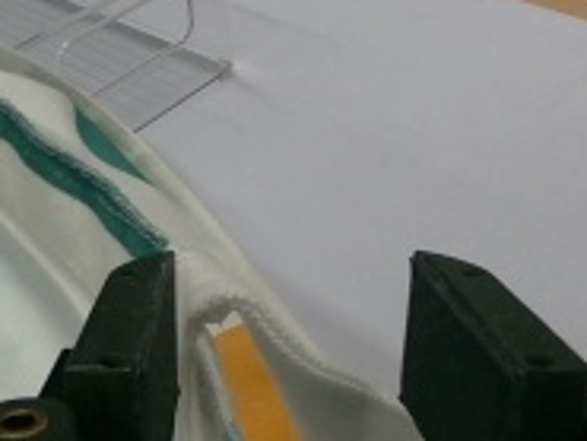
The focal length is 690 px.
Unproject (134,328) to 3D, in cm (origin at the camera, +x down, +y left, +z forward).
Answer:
(1.3, 1.9, 7.9)

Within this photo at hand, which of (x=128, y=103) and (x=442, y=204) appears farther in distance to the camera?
(x=128, y=103)

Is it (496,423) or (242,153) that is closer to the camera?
(496,423)

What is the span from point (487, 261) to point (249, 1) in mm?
265

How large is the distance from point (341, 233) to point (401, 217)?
0.029m

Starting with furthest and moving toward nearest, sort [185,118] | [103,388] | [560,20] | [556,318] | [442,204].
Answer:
[560,20] > [185,118] > [442,204] > [556,318] > [103,388]

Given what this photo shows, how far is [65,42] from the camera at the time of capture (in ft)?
0.990

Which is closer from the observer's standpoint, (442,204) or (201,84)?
(442,204)

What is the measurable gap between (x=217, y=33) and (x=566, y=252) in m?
0.211

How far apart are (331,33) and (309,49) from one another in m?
0.024

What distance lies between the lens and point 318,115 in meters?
0.371

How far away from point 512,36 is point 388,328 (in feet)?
0.783

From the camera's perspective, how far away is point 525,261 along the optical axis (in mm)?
293

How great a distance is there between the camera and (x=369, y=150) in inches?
13.74

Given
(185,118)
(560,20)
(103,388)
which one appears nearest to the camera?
(103,388)

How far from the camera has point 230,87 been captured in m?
0.393

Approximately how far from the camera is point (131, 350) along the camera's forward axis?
73 mm

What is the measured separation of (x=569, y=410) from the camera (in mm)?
72

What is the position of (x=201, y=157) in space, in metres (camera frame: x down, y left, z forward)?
(-0.032, 0.047, 0.347)

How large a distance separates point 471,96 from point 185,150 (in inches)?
6.10

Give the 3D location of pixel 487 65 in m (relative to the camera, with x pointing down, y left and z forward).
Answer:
(-0.087, -0.108, 0.405)

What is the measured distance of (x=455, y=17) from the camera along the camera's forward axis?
0.445 metres

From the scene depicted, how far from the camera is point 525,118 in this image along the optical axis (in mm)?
366
